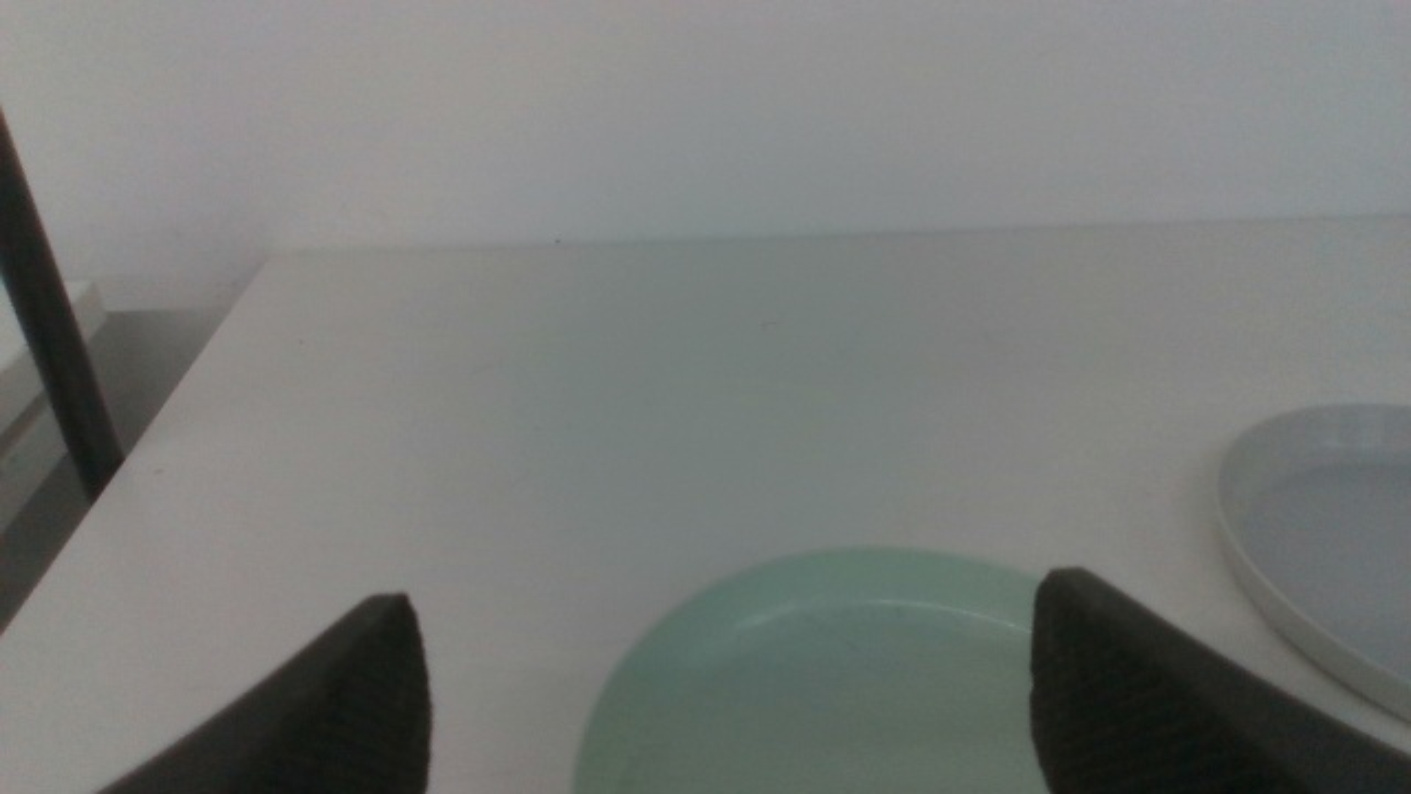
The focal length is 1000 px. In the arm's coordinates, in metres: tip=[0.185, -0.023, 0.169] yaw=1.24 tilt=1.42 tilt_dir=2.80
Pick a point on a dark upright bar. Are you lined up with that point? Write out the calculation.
Dark upright bar: at (54, 307)
Spot straight below the gripper: below the image
Error right in the image ≈ -0.268 m
Error up in the image ≈ 0.290 m
Image right, in the arm's axes = (cos(yaw), sin(yaw)) = (cos(1.24), sin(1.24)) = (0.325, 0.946)
Image up, in the arm's axes = (-sin(yaw), cos(yaw)) = (-0.946, 0.325)
Move = error right * image right + error up * image up = -0.268 * (0.325, 0.946) + 0.290 * (-0.946, 0.325) = (-0.361, -0.159) m
Target = tip + move = (0.185, -0.023) + (-0.361, -0.159) = (-0.176, -0.182) m
Distance to move = sqrt((-0.361)^2 + (-0.159)^2) = 0.394 m
Lined up (within 0.02 m)? 0.394 >= 0.02, so no
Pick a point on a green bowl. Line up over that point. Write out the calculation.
Green bowl: at (827, 671)
Spot straight below the gripper: below the image
Error right in the image ≈ 0.040 m
Error up in the image ≈ 0.141 m
Image right, in the arm's axes = (cos(yaw), sin(yaw)) = (cos(1.24), sin(1.24)) = (0.325, 0.946)
Image up, in the arm's axes = (-sin(yaw), cos(yaw)) = (-0.946, 0.325)
Move = error right * image right + error up * image up = 0.040 * (0.325, 0.946) + 0.141 * (-0.946, 0.325) = (-0.120, 0.084) m
Target = tip + move = (0.185, -0.023) + (-0.120, 0.084) = (0.065, 0.061) m
Distance to move = sqrt((-0.120)^2 + 0.084^2) = 0.146 m
Lined up before the move (within 0.02 m)? 0.146 >= 0.02, so no
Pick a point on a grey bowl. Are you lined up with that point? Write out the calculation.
Grey bowl: at (1334, 541)
Spot straight below the gripper: below the image
Error right in the image ≈ 0.232 m
Error up in the image ≈ 0.202 m
Image right, in the arm's axes = (cos(yaw), sin(yaw)) = (cos(1.24), sin(1.24)) = (0.325, 0.946)
Image up, in the arm's axes = (-sin(yaw), cos(yaw)) = (-0.946, 0.325)
Move = error right * image right + error up * image up = 0.232 * (0.325, 0.946) + 0.202 * (-0.946, 0.325) = (-0.116, 0.285) m
Target = tip + move = (0.185, -0.023) + (-0.116, 0.285) = (0.069, 0.262) m
Distance to move = sqrt((-0.116)^2 + 0.285^2) = 0.308 m
Lined up (within 0.02 m)? 0.308 >= 0.02, so no
